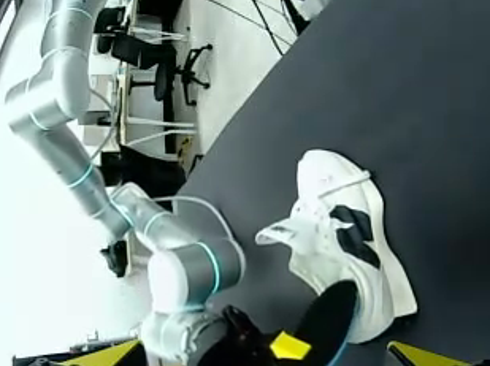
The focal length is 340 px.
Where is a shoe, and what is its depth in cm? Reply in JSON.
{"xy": [335, 233], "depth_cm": 41.2}
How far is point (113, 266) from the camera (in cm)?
283.4
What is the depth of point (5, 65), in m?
2.996
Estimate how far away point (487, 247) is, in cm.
31.1
